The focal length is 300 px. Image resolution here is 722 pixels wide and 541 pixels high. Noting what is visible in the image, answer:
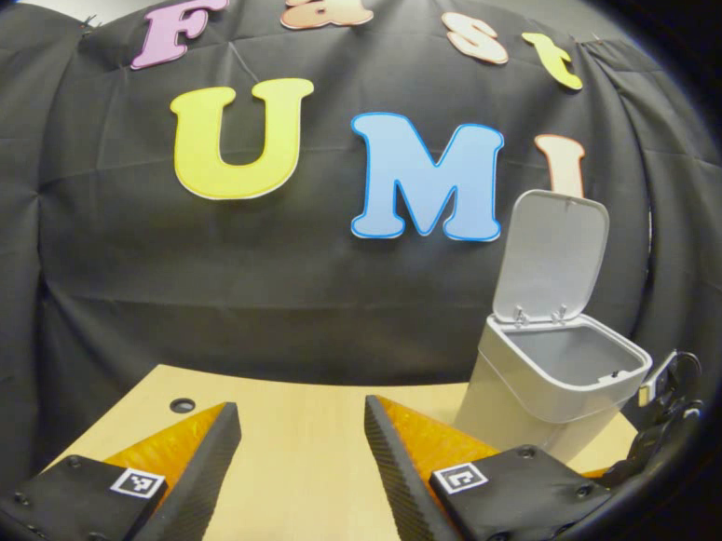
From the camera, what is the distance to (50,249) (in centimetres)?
50.3

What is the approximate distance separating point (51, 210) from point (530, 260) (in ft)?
3.710

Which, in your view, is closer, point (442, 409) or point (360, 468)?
point (360, 468)

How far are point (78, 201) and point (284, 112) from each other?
61.5cm

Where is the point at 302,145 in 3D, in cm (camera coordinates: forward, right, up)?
(59.9, -11.8, 31.5)

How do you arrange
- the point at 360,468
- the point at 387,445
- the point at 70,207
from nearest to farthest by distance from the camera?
1. the point at 387,445
2. the point at 360,468
3. the point at 70,207

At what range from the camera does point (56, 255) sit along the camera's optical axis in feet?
1.682

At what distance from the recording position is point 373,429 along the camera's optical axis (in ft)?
0.411

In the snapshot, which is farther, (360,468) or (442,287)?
(442,287)

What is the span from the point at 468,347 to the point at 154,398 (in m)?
0.808

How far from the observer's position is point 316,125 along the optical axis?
0.595 meters

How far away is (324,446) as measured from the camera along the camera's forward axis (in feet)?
1.507

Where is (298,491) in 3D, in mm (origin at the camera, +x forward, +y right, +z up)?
(341, -72, -397)

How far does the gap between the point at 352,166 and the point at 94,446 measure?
865mm

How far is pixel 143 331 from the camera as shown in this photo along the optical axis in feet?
2.021

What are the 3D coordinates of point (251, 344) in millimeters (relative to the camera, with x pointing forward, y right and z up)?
(669, -262, -206)

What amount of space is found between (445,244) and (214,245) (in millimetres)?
537

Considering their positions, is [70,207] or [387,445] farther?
[70,207]

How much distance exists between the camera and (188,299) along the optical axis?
62.1 cm

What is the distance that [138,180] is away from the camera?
21.30 inches

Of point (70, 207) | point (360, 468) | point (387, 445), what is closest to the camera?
point (387, 445)

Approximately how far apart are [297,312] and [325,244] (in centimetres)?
18.9

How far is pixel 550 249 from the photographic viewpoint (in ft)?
1.260
